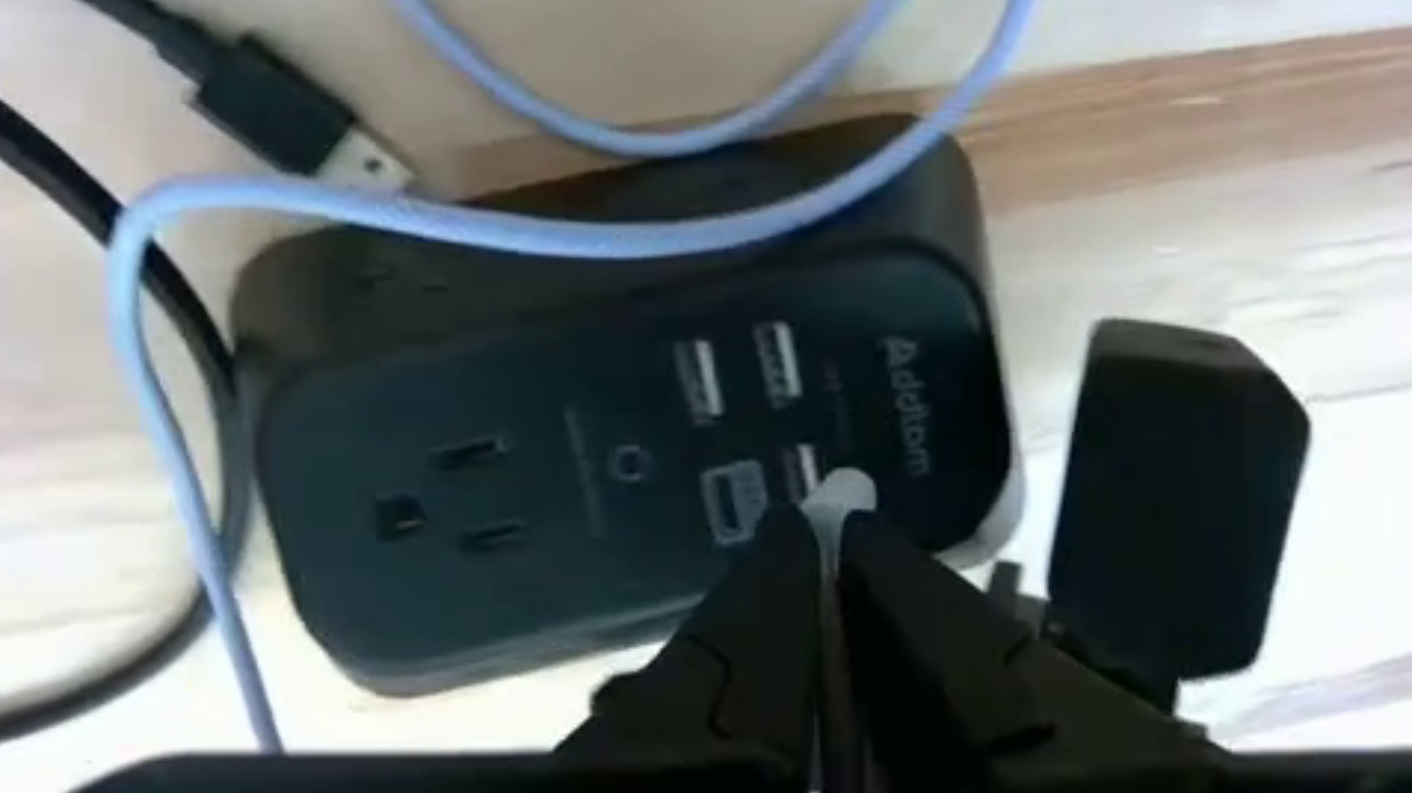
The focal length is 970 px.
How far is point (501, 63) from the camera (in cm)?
16.3
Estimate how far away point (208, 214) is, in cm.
16.7
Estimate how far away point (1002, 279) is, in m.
0.205
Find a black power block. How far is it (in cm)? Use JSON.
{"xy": [540, 421], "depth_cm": 13.9}
